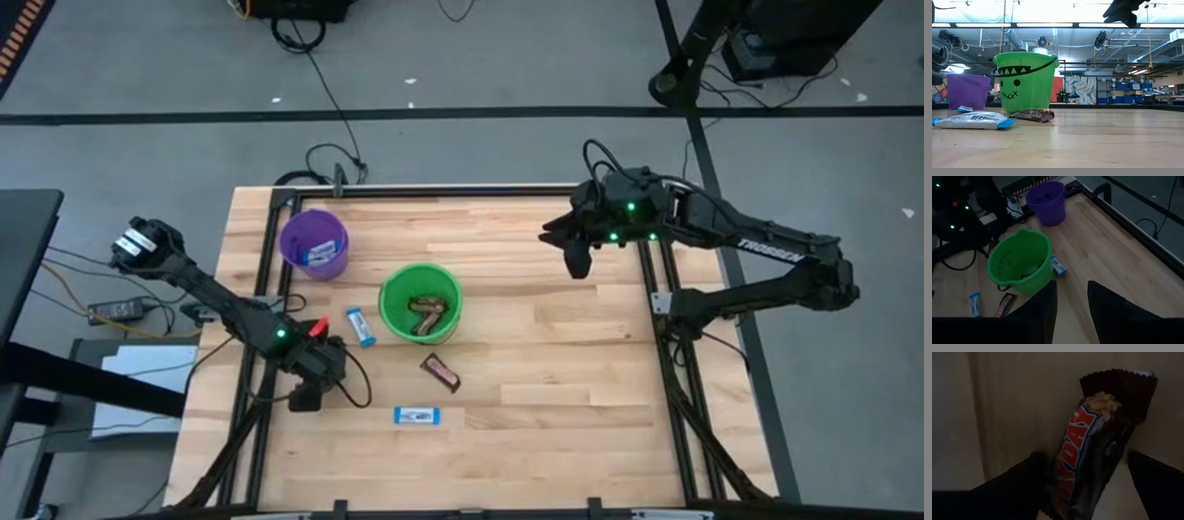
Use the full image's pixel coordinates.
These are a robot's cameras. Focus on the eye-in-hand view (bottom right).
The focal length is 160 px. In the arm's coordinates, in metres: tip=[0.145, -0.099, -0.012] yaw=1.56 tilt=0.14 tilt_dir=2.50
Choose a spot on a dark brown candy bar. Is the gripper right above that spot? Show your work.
Dark brown candy bar: pixel (1097, 434)
Going straight down, the gripper lands at: (1090, 459)
Error right in the image ≈ 0.000 m
Error up in the image ≈ 0.024 m
Image right, in the arm's axes = (cos(yaw), sin(yaw)) = (cos(1.56), sin(1.56)) = (0.011, 1.000)
Image up, in the arm's axes = (-sin(yaw), cos(yaw)) = (-1.000, 0.011)
Move = error right * image right + error up * image up = 0.000 * (0.011, 1.000) + 0.024 * (-1.000, 0.011) = (-0.024, 0.000) m
New position = tip + move = (0.145, -0.099) + (-0.024, 0.000) = (0.121, -0.099) m
Length of the move = sqrt((-0.024)^2 + 0.000^2) = 0.024 m
Lined up (within 0.02 m)? 0.024 >= 0.02, so no
